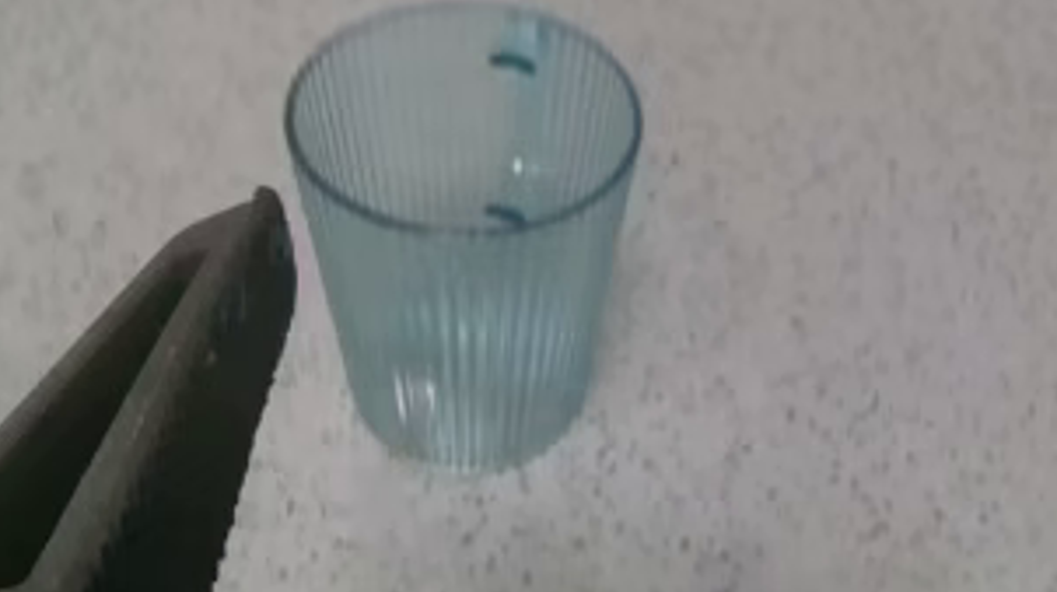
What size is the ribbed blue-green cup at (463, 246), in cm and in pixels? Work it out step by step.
True size ~ 12.6 cm
Opposite edges: (463, 5), (463, 467)
Size in the image = 467 - 5 = 462 px
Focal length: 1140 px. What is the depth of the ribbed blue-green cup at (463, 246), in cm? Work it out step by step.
Distance from the camera = focal length * true size / size in the image = 1140 * 12.6 / 462 = 31.1 cm
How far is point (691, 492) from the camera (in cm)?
33.0
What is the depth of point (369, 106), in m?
0.30
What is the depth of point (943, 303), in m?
0.39
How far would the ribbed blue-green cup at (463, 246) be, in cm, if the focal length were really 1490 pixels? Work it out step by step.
Distance from the camera = focal length * true size / size in the image = 1490 * 12.6 / 462 = 40.6 cm
